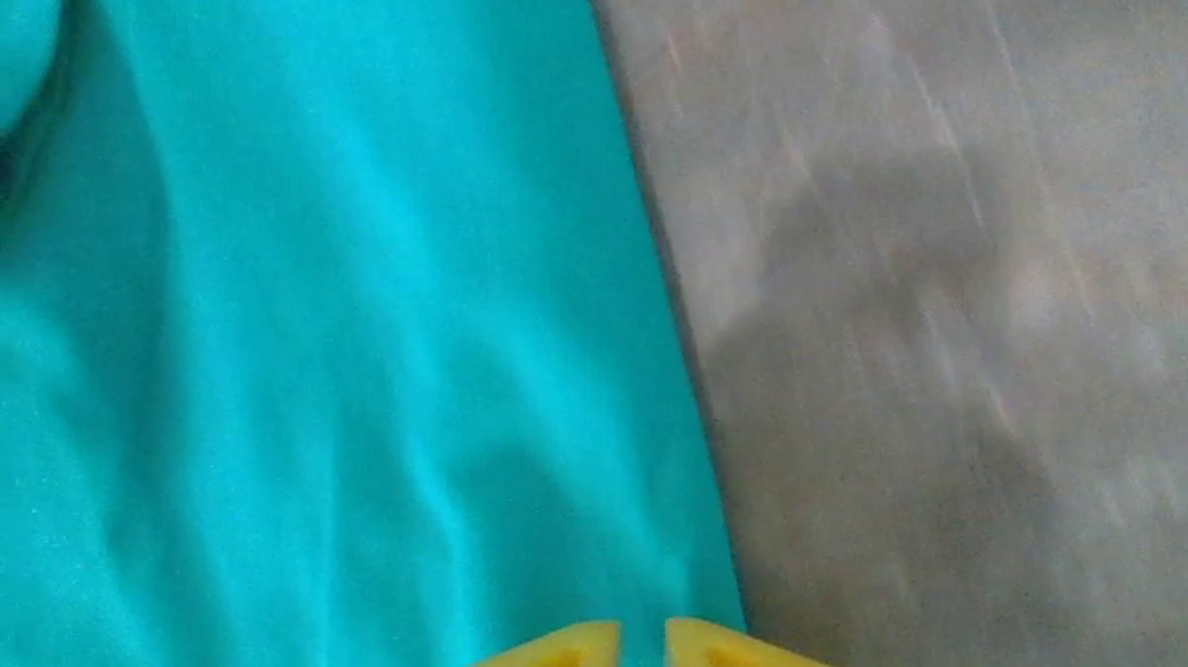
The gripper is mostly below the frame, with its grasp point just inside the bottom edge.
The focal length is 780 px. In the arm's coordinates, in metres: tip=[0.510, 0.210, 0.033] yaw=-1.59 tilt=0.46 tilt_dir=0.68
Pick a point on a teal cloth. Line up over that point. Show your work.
Teal cloth: pixel (349, 420)
Where the gripper would land: (664, 624)
Gap right in the image ≈ -0.046 m
Gap up in the image ≈ 0.025 m
Image right, in the arm's axes = (cos(yaw), sin(yaw)) = (cos(-1.59), sin(-1.59)) = (-0.019, -1.000)
Image up, in the arm's axes = (-sin(yaw), cos(yaw)) = (1.000, -0.019)
Move = gap right × image right + gap up × image up = -0.046 × (-0.019, -1.000) + 0.025 × (1.000, -0.019) = (0.026, 0.046) m
Goal = tip + move = (0.510, 0.210) + (0.026, 0.046) = (0.536, 0.256) m
Distance to move = √(0.026² + 0.046²) = 0.053 m
Lined up to begin with (within 0.02 m)? 0.053 ≥ 0.02, so no
